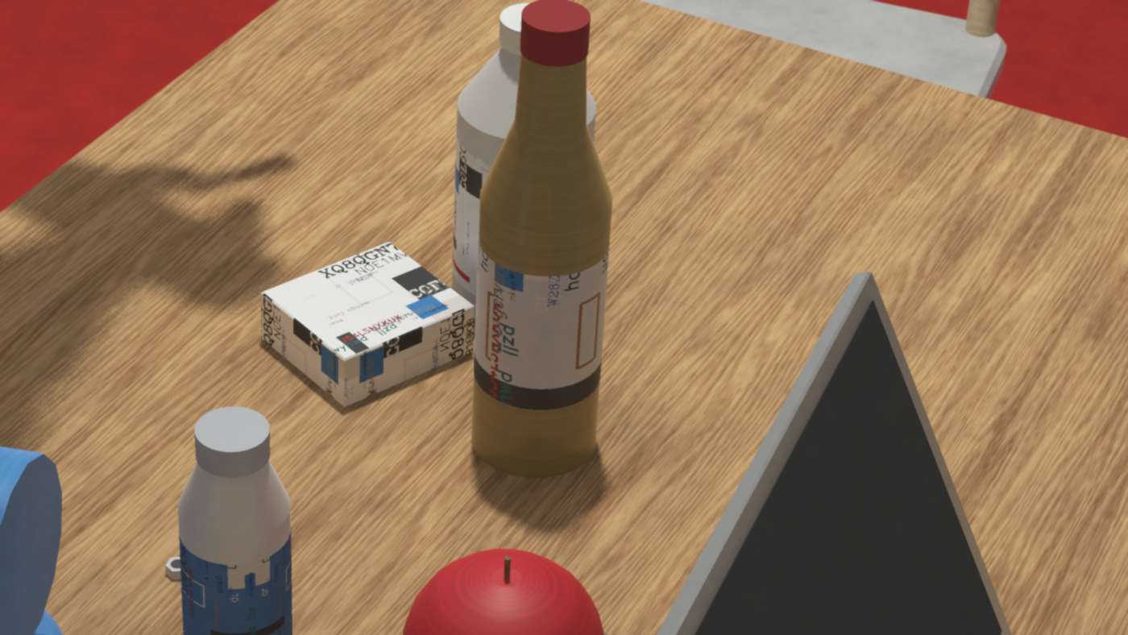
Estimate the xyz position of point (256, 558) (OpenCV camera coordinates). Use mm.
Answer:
(-125, 98, 1087)

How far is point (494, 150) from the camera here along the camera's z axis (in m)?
1.305

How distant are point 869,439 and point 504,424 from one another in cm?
23.5

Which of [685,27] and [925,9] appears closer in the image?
[685,27]

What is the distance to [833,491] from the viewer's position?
1033 mm

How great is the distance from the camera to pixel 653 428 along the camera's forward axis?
130.0 centimetres

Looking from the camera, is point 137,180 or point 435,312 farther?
point 137,180

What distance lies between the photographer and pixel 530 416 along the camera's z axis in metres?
1.243

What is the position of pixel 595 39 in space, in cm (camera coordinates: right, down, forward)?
(1.9, -16.7, 161.4)

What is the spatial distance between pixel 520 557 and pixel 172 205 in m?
0.424

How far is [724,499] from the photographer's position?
4.126 feet

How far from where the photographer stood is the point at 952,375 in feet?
4.424

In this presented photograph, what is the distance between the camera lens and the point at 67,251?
4.596 ft

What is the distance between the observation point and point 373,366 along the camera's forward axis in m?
1.300

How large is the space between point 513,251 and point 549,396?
8.1cm

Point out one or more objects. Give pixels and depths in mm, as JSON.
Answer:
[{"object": "bottle", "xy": [542, 262], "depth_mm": 1194}]

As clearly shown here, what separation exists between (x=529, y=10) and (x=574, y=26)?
2.4 cm

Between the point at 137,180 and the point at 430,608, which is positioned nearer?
the point at 430,608
